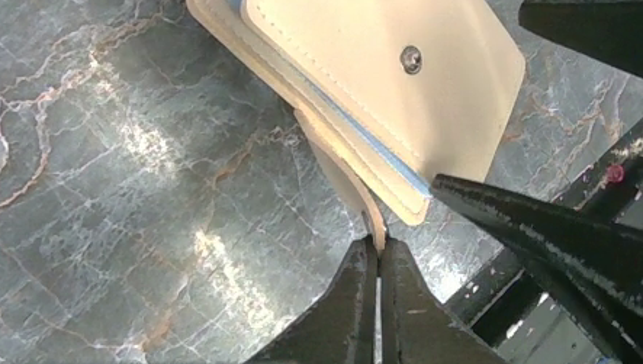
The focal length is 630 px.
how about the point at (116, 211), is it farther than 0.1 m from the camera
yes
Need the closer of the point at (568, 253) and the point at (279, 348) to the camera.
the point at (279, 348)
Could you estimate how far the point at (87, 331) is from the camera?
0.171 m
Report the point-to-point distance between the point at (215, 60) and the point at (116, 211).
0.049 m
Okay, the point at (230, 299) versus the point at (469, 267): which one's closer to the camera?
the point at (230, 299)
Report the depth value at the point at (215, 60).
0.180 m
